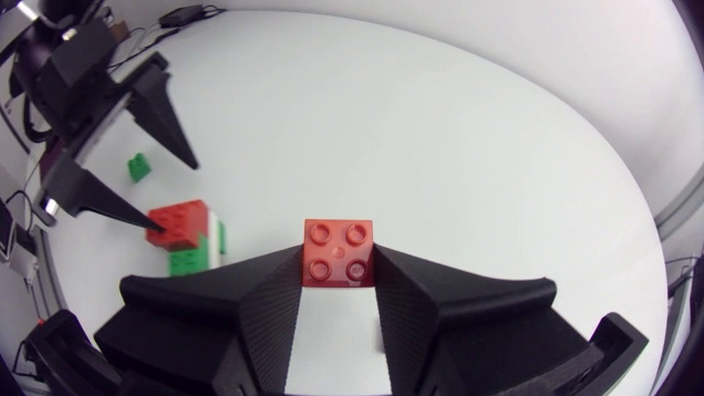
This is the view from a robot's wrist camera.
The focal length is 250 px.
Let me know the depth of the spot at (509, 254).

The spot at (509, 254) sits about 23.2 cm away.

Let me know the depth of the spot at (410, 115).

The spot at (410, 115) sits about 33.6 cm away.

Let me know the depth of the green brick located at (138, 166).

The green brick located at (138, 166) sits about 25.4 cm away.

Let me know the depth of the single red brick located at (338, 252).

The single red brick located at (338, 252) sits about 11.5 cm away.

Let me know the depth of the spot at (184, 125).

The spot at (184, 125) sits about 32.2 cm away.

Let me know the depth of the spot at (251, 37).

The spot at (251, 37) sits about 49.4 cm away.

